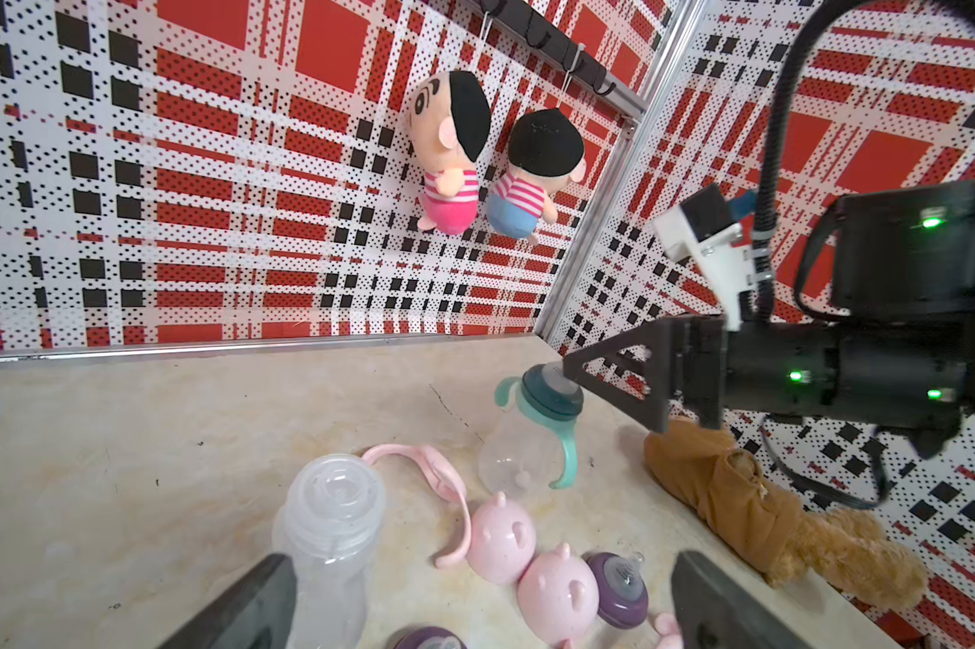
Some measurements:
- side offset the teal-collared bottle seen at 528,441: right by 5.0 cm
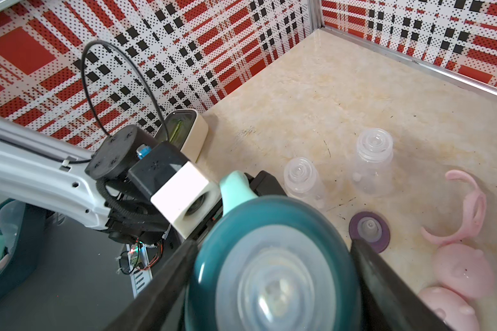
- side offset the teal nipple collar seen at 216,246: left by 2.1 cm
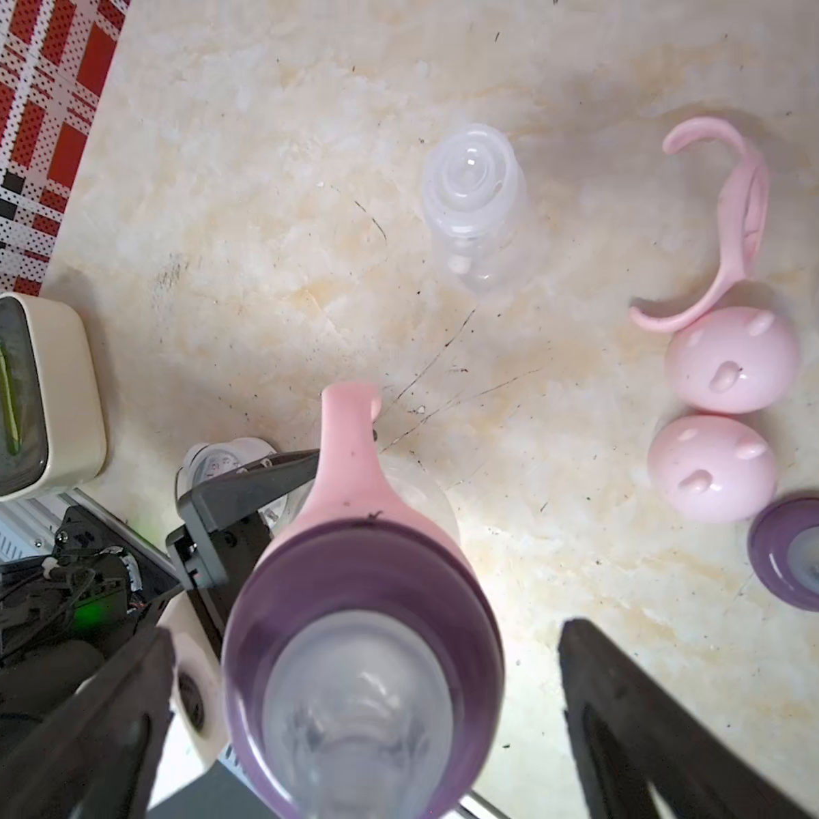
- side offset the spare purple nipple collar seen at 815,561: right by 27.6 cm
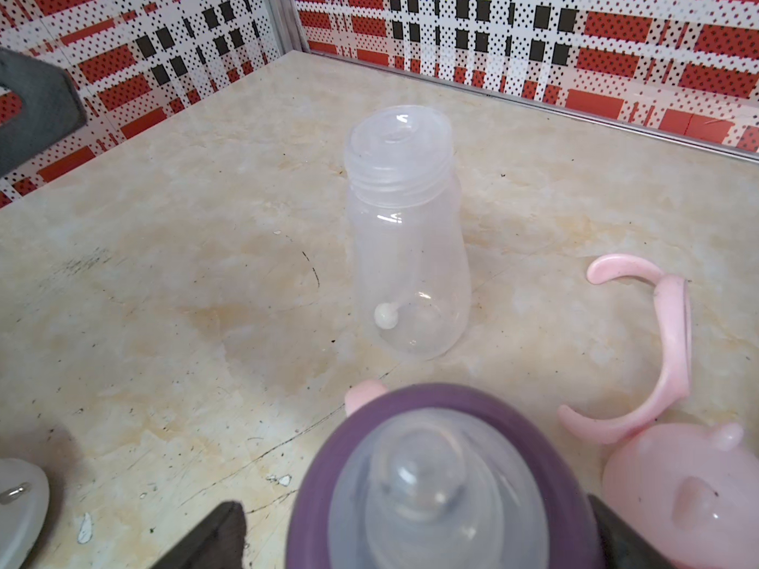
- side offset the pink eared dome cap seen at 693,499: right by 12.7 cm
